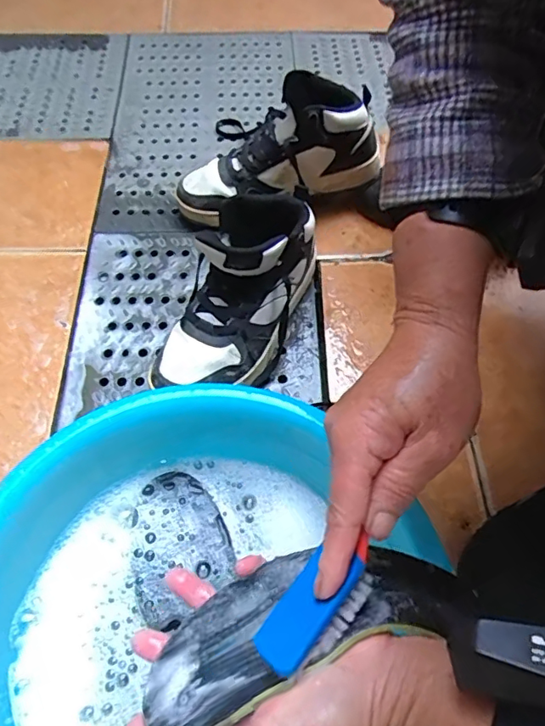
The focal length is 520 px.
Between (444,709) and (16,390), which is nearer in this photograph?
(444,709)

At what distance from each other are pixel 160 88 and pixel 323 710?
2.510 ft

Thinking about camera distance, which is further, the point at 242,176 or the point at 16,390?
the point at 242,176

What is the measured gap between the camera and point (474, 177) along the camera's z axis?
0.911 ft

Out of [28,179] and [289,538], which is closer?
[289,538]

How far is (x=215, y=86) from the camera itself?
29.65 inches

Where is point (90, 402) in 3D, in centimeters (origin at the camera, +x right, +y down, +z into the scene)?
(-19.7, 4.3, 56.2)

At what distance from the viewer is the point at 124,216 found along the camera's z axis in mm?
662

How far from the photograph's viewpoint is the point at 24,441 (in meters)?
0.540

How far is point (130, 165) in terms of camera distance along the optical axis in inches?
27.38

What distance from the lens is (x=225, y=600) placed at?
34.3 centimetres

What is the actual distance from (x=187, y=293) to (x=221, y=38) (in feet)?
1.421

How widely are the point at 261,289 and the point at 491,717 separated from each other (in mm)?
396

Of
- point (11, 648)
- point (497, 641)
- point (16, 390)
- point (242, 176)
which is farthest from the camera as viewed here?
point (242, 176)

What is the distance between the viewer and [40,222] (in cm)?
66.0

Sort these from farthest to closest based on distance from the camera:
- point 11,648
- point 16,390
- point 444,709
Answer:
point 16,390 → point 11,648 → point 444,709

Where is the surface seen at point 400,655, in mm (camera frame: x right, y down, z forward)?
(69, 157, 280)

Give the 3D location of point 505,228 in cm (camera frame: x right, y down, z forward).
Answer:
(13.0, -7.5, 29.2)

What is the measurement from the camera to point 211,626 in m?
0.335

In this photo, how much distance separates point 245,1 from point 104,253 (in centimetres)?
49.0

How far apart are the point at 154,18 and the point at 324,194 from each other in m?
0.393

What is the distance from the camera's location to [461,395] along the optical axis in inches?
10.63

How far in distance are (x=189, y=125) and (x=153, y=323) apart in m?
0.314
